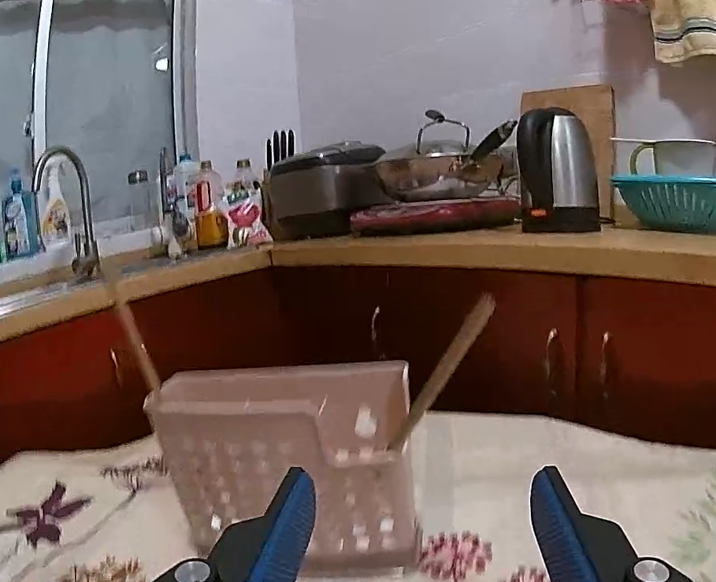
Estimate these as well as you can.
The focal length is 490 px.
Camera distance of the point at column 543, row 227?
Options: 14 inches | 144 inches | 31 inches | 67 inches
31 inches
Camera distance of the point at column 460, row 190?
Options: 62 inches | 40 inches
40 inches
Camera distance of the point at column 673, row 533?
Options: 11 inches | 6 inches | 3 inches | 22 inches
11 inches
